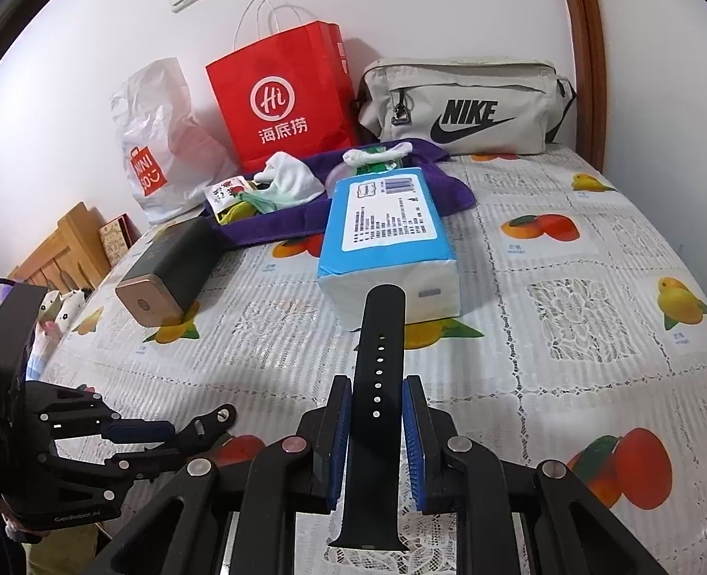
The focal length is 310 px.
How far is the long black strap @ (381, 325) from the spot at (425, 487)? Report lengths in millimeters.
86 mm.
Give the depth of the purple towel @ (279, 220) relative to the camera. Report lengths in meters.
0.344 m.
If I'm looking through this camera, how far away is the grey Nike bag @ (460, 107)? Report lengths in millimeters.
409 mm.
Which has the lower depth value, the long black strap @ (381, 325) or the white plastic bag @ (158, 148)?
The long black strap.
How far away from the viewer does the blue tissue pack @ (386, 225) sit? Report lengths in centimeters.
21.8 cm.
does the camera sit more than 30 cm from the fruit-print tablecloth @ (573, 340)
No.
